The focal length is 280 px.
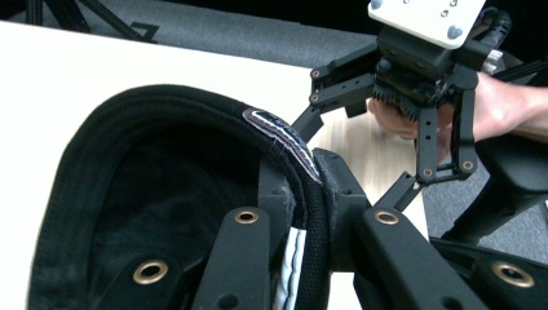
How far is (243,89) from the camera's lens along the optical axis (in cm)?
34.1

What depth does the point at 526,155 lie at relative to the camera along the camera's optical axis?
300 millimetres

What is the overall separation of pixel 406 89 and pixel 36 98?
0.378 m

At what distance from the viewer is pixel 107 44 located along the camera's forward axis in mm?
369

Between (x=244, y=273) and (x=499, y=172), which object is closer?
(x=244, y=273)

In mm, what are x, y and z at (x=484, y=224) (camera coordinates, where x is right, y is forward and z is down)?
(345, 458, 113)

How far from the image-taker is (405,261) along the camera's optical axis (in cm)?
5.7

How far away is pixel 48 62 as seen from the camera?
1.131 feet

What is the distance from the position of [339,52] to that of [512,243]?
100.9 centimetres

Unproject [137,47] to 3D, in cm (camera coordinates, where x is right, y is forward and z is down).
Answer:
(-18.1, 36.9, -14.3)

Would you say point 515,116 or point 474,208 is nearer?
point 515,116

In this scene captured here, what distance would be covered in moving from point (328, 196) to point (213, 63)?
0.320m

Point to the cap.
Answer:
(129, 194)

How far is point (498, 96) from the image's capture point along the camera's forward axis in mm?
222

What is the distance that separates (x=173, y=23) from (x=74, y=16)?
1.286 ft

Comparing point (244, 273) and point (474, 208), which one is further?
point (474, 208)

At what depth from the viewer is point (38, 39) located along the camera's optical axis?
0.365 meters

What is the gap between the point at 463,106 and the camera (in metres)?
0.180
